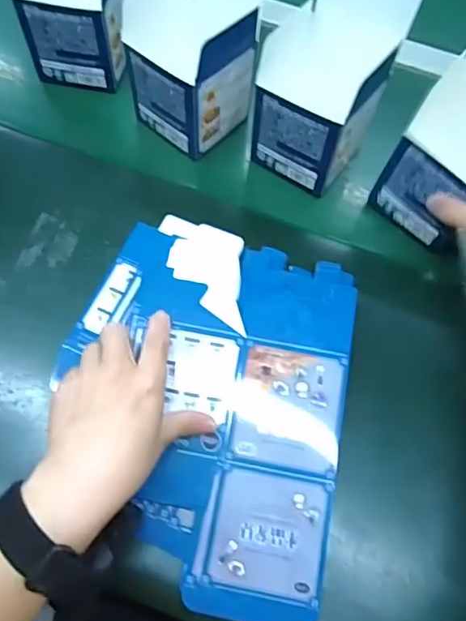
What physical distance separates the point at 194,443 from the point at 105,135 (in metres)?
0.338

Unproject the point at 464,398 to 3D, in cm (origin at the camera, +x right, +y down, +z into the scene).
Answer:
(18.1, 6.8, 40.8)

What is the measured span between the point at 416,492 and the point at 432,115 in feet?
0.931

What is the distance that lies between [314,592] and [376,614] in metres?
0.050

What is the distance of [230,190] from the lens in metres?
0.543

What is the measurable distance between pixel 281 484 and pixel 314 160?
0.887ft

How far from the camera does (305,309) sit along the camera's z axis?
0.407 m

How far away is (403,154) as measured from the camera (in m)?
0.420

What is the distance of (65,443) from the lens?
1.011 ft

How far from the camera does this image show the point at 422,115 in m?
0.391

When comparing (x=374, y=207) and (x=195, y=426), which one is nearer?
(x=195, y=426)

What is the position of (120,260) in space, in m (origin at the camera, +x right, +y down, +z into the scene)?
(-0.097, -0.043, 0.447)

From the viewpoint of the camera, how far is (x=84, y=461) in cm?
30.0

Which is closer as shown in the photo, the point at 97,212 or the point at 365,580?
the point at 365,580

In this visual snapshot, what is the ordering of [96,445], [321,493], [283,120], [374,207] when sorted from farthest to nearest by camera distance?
[374,207] → [283,120] → [321,493] → [96,445]

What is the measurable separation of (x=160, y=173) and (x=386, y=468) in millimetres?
356

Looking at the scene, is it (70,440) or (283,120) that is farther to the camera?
(283,120)

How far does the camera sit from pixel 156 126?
0.499 meters

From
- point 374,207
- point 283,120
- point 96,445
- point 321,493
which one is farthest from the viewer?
point 374,207

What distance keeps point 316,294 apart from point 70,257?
0.212 metres

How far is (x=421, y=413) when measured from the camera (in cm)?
40.7

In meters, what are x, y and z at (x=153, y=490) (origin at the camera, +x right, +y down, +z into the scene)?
(-0.057, 0.128, 0.377)

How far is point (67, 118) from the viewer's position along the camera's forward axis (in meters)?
0.538
